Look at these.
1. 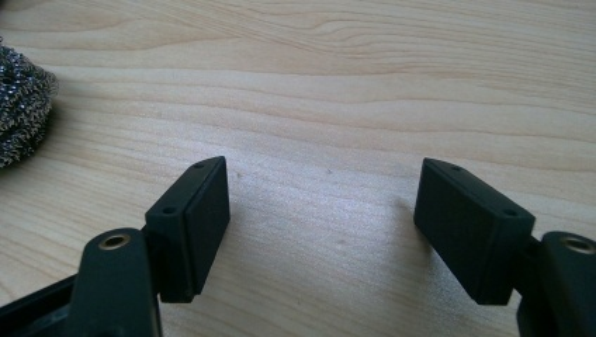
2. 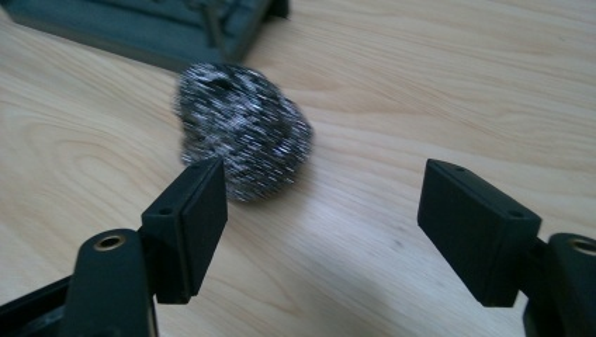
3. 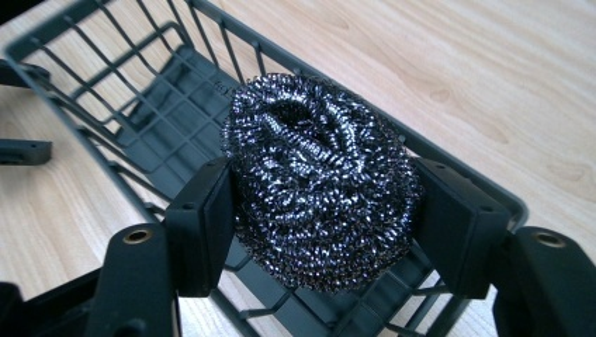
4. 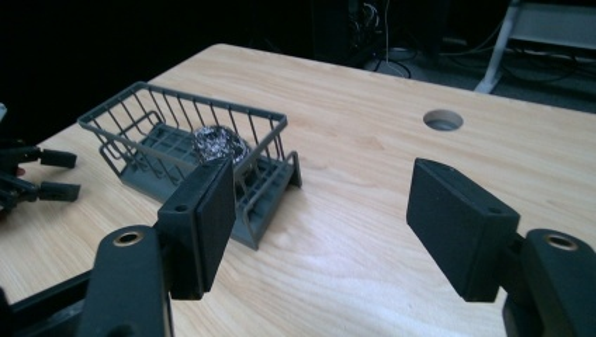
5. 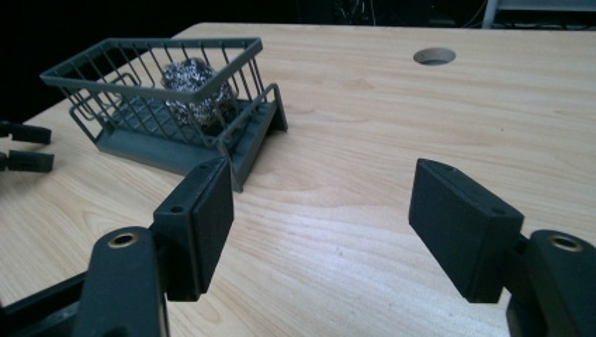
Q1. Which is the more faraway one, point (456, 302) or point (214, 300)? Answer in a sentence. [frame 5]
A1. Point (214, 300), it's more distant.

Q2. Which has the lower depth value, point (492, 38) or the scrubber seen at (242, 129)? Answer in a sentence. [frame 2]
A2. The nearer one is the scrubber seen at (242, 129).

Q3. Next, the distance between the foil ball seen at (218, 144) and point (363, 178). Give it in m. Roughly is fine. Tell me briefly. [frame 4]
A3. Estimated: 0.17 meters.

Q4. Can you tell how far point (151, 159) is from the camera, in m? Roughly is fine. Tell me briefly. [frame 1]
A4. 0.12 meters or so.

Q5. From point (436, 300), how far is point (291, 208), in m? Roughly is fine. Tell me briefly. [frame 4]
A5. 0.16 meters or so.

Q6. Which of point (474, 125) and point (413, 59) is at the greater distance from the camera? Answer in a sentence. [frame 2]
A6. It would be point (413, 59).

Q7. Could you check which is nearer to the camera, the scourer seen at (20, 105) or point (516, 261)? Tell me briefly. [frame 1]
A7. Point (516, 261), by the look of it.

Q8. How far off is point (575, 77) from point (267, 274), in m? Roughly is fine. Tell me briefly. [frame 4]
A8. Straight line: 1.98 meters.

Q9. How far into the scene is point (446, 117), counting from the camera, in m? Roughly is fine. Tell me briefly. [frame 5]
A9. 0.30 meters.

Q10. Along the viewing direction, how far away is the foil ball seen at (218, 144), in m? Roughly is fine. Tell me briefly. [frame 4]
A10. About 0.28 meters.

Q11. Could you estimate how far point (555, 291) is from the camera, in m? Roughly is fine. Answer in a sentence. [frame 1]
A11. It's about 0.05 meters away.

